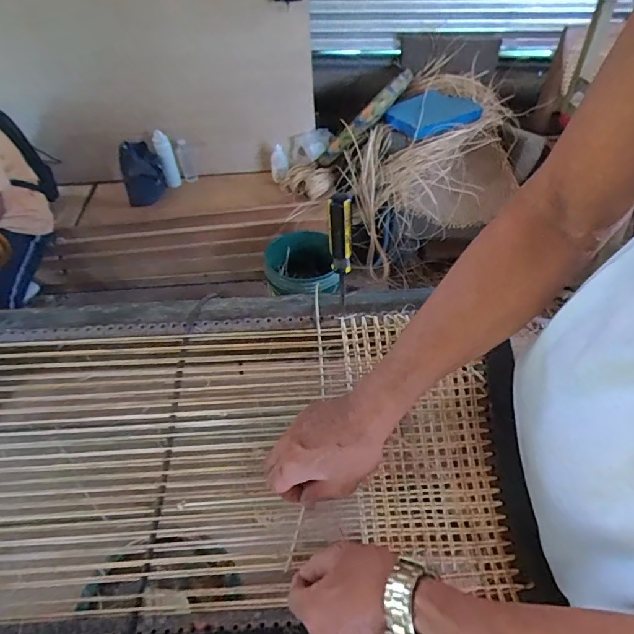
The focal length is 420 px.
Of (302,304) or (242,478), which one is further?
(302,304)

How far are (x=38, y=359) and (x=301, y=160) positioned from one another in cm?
146.8

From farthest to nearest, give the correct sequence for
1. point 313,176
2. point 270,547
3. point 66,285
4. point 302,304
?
point 66,285
point 313,176
point 302,304
point 270,547

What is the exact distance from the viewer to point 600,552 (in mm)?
312

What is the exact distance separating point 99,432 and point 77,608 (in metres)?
0.164

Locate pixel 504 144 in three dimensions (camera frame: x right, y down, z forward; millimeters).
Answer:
(715, -659, 1608)

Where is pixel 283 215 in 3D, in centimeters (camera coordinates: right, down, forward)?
(-13.1, -40.2, 166.1)

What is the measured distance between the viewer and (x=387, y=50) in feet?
5.688

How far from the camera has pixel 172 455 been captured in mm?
460

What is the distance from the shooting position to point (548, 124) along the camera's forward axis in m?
1.647

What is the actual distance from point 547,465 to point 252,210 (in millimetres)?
1504

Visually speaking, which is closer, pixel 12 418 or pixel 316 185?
pixel 12 418

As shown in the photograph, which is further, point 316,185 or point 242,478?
point 316,185

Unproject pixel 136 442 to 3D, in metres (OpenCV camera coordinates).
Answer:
(-0.198, 0.138, 0.463)

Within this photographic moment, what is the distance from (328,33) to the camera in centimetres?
162.2

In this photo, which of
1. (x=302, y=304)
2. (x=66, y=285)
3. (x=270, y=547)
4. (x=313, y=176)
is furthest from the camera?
(x=66, y=285)

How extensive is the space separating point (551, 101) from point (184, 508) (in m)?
1.857

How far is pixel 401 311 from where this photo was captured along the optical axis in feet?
1.650

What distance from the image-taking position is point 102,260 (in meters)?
1.743

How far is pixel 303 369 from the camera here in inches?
18.86

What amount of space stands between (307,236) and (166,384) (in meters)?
1.086

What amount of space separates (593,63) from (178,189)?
1.628 metres

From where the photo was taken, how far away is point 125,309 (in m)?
0.522
